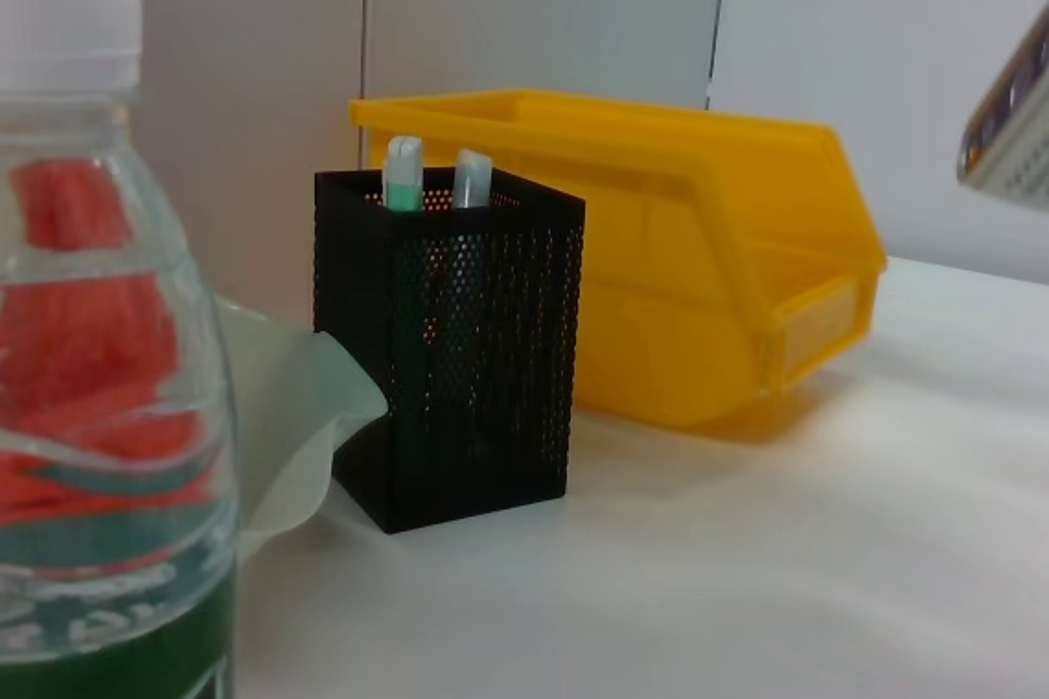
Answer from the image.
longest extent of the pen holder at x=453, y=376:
13.2 cm
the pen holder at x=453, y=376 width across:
7.9 cm
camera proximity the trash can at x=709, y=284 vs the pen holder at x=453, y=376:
The pen holder
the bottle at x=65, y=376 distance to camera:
16.1 cm
